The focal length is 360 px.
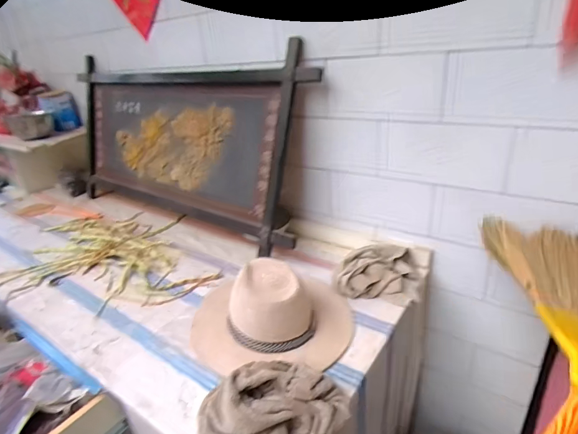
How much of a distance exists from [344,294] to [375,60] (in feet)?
1.70

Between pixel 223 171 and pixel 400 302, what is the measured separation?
63.5 cm

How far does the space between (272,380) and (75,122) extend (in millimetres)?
1552

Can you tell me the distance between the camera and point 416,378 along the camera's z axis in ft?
3.26

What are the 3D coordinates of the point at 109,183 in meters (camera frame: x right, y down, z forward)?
(-0.714, -0.132, 1.438)

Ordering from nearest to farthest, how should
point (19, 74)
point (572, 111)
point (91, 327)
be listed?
1. point (572, 111)
2. point (91, 327)
3. point (19, 74)

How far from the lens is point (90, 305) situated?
2.784 ft

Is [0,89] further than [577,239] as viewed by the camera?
Yes

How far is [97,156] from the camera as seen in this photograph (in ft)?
4.79

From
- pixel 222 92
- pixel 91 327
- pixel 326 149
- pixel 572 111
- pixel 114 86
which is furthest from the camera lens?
pixel 114 86

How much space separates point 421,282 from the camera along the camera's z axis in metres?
0.85

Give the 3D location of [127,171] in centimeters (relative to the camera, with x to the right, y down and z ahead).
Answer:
(-62.8, -17.5, 140.5)

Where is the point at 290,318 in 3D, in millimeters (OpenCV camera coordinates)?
(3, 197, 699)

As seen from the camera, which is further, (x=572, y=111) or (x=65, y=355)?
(x=65, y=355)

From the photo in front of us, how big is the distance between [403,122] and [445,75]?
128 millimetres

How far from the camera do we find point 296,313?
0.70 meters

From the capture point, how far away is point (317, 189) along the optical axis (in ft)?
3.27

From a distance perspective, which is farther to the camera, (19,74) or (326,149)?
(19,74)

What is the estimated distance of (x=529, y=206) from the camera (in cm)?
72.7

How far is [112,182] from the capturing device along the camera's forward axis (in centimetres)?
142.8

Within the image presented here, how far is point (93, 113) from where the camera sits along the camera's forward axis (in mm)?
1453

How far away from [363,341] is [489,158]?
44.7 centimetres

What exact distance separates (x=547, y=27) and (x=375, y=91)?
0.32 m
